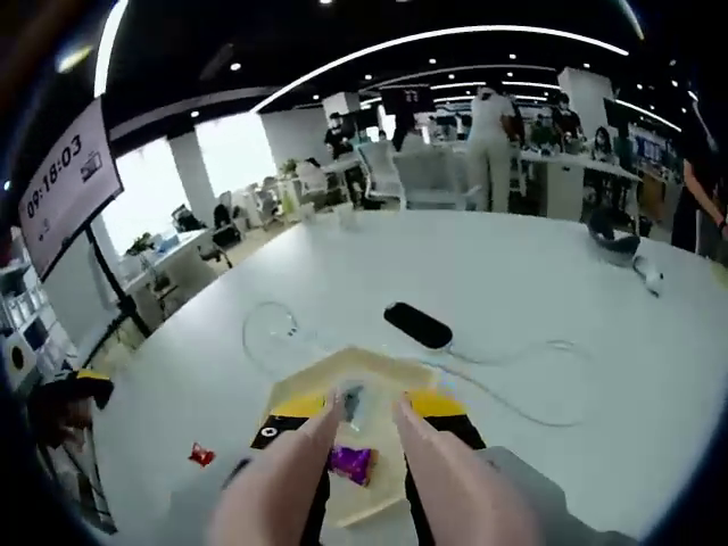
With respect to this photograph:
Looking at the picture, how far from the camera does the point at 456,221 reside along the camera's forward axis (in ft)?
2.132

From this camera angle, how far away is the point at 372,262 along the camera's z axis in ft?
1.800

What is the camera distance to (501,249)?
18.74 inches

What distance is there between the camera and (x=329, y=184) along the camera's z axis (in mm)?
3427

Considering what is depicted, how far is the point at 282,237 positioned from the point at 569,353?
0.928 m

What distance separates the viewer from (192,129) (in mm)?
3121

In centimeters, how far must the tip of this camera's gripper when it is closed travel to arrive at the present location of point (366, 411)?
14.6

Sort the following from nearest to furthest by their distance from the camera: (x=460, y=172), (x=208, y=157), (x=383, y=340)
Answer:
(x=383, y=340)
(x=460, y=172)
(x=208, y=157)

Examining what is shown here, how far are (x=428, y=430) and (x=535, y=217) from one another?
0.744 meters

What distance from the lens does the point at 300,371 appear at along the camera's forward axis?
0.282 metres

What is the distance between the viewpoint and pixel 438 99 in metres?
4.996

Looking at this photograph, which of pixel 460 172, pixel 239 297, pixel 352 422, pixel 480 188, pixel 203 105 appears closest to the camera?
pixel 352 422

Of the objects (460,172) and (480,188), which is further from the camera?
(480,188)

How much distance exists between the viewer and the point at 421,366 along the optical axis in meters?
0.254

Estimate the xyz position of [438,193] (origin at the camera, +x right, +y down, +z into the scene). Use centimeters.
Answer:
(46.1, -57.3, 146.6)

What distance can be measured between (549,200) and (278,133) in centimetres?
564.3

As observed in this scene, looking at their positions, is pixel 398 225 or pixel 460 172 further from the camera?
pixel 460 172

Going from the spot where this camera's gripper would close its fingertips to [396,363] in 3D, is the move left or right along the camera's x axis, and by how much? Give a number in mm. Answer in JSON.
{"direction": "right", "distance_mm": 22}

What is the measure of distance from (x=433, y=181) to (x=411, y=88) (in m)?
1.528

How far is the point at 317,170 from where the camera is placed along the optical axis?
9.987ft

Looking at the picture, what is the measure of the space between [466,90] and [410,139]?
5328mm

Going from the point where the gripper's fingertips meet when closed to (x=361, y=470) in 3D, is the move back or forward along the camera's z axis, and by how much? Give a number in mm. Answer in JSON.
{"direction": "forward", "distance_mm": 49}

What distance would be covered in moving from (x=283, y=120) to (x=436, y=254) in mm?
6157

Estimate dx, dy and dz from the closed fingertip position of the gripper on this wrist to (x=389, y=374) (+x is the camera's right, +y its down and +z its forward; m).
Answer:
(0.014, 0.058, 0.148)

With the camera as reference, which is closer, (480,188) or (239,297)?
(239,297)

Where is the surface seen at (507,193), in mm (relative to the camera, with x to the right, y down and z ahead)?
(1217, -761, 1750)

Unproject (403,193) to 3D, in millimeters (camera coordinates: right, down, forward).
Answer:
(252, -629, 1648)
